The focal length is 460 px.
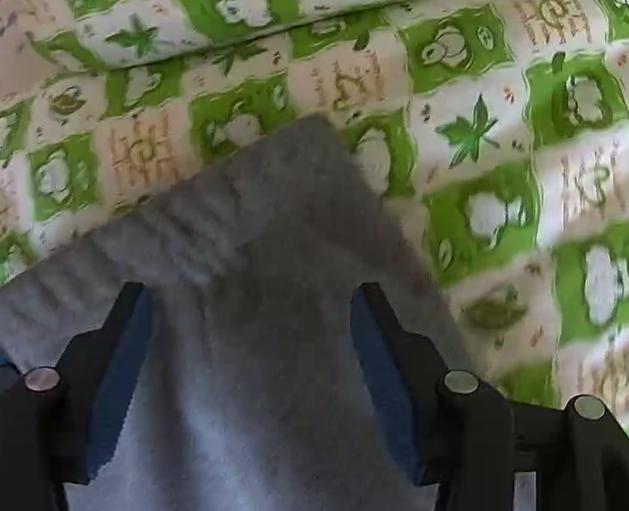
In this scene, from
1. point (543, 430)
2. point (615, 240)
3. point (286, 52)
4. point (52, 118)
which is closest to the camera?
point (543, 430)

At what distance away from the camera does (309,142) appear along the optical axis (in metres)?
0.159

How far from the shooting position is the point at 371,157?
0.556 ft

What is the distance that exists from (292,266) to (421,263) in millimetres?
48

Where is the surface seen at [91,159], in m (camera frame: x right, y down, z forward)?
(-0.103, -0.043, 0.193)

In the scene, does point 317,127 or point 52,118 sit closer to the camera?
point 317,127

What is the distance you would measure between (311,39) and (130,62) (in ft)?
0.281

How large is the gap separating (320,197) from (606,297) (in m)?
0.113

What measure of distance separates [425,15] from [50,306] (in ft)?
0.607

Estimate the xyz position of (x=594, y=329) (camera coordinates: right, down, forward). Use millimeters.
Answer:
(102, 31, 144)

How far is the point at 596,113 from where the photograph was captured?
0.484 feet

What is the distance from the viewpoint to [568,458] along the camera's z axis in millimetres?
67

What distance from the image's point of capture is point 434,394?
0.272 feet

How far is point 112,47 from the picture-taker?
17.2 cm

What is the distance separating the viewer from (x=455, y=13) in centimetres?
16.1

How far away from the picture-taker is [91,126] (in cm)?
19.4

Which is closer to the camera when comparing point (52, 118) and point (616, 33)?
point (616, 33)
